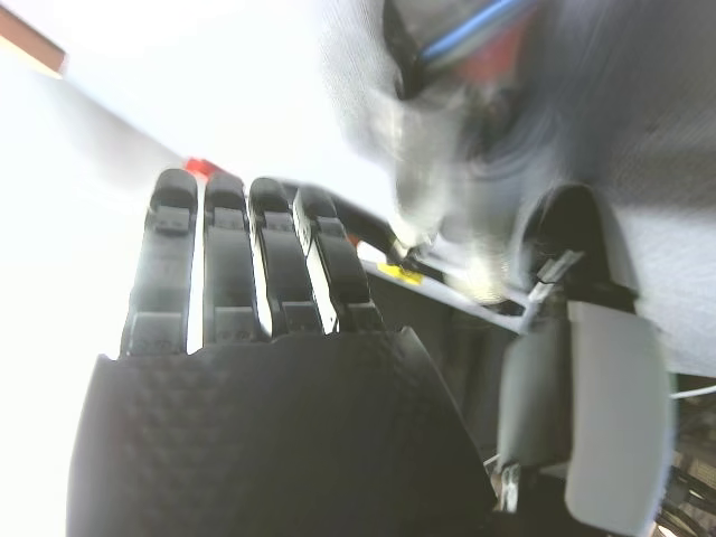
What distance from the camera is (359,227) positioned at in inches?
12.32

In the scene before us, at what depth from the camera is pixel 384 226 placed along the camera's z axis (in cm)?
31.4
